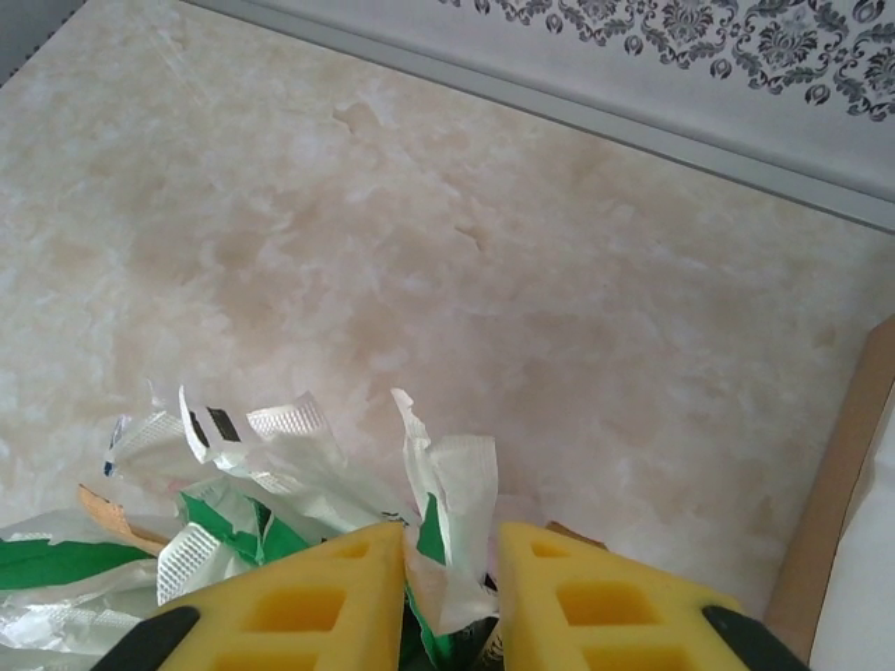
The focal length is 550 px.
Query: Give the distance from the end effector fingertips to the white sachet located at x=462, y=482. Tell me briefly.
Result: 1.6 cm away.
